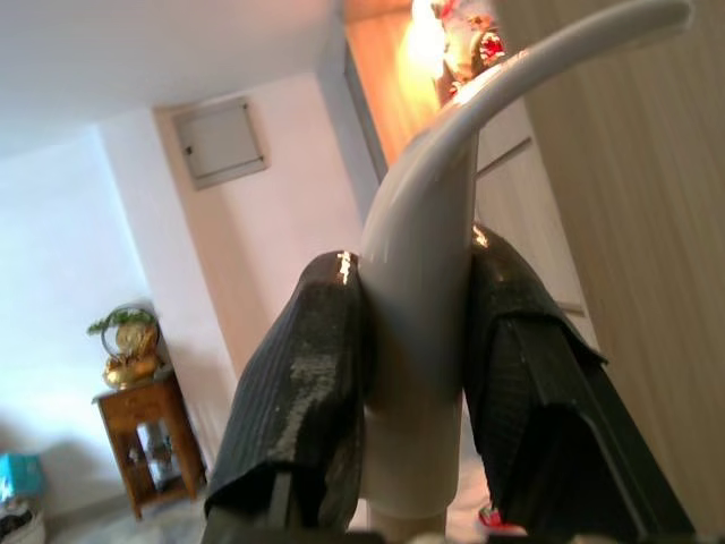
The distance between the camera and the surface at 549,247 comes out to 33.6 in.
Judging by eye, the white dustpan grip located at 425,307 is 3.0 in from the camera.
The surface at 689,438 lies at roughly 30.6 in from the camera.
